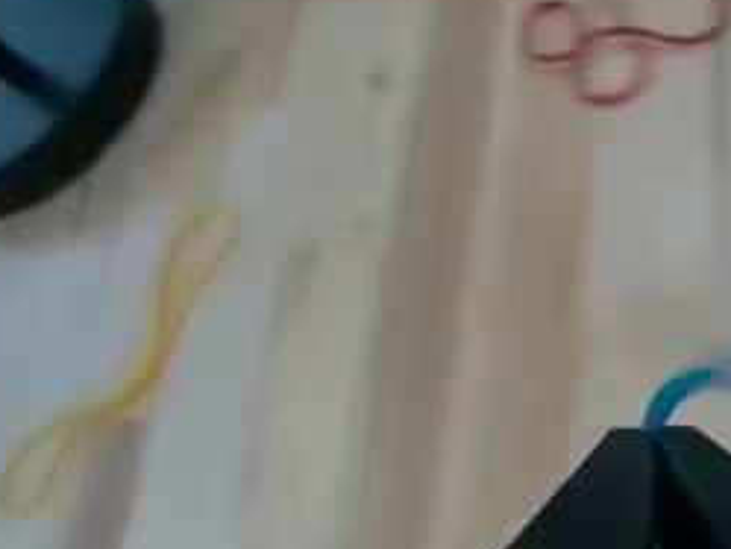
What depth does the camera see the spot at pixel 342,130 at?
(1) 112.1 centimeters (2) 68.3 centimeters (3) 41.6 centimeters (4) 184.0 centimeters

3

camera to the spot at pixel 500,80 distance pls
(1) 38.3 centimeters (2) 18.4 centimeters

1

Depth to the spot at pixel 312,212, please.
(1) 40.2 centimeters (2) 19.5 centimeters

1

Which one is more in the foreground, the spot at pixel 412,83 or the spot at pixel 13,195?
(1) the spot at pixel 13,195 (2) the spot at pixel 412,83

2

Using depth, how far is the spot at pixel 342,130 from the spot at pixel 582,198?
(1) 6.5 centimeters (2) 12.4 centimeters (3) 3.4 centimeters (4) 23.7 centimeters

2

The spot at pixel 312,212 is how far from the spot at pixel 13,195?
(1) 11.5 centimeters (2) 26.3 centimeters (3) 17.4 centimeters

3

How far away from the viewer does the spot at pixel 582,198 sit?
(1) 33.3 centimeters (2) 21.6 centimeters

1

